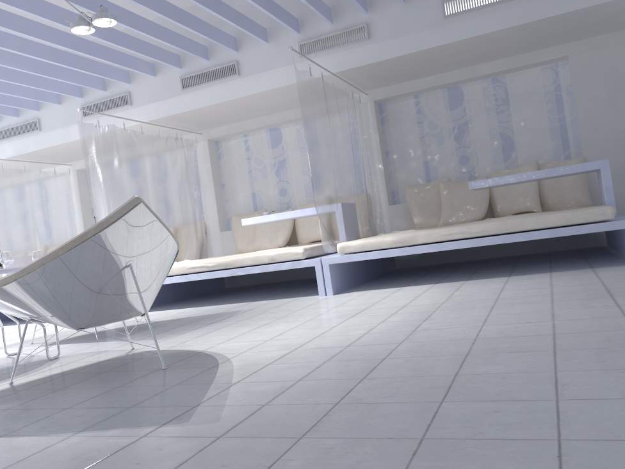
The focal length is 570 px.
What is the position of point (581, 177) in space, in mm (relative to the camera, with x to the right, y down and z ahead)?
(2582, -551, 5457)

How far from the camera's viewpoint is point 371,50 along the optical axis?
5.27 m

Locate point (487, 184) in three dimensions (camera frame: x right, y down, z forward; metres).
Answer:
(1.46, -0.41, 4.72)

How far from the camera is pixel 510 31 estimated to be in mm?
4908

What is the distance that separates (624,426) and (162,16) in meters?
4.55

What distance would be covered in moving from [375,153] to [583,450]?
542cm

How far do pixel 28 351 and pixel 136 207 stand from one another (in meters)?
1.85

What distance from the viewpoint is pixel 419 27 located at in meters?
5.09

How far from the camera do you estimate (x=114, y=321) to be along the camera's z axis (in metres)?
2.65

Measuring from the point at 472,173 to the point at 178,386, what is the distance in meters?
4.78

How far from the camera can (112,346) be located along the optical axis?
11.0 feet

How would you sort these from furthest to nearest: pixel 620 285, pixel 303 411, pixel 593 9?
pixel 593 9
pixel 620 285
pixel 303 411

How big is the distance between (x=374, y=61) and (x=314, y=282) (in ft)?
7.49

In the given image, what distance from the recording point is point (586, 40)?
5.48 metres

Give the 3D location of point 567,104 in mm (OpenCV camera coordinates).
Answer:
(2580, -1315, 5750)

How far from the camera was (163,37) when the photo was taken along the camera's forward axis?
5.24 meters

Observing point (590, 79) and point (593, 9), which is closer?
point (593, 9)

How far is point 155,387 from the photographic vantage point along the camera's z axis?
6.90 feet

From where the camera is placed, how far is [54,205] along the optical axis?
7.66 m

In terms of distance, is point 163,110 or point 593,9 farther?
point 163,110

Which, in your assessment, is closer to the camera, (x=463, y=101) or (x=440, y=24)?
(x=440, y=24)

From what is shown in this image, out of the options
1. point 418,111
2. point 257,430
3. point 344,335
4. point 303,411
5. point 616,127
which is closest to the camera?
point 257,430

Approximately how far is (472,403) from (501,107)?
5144 millimetres
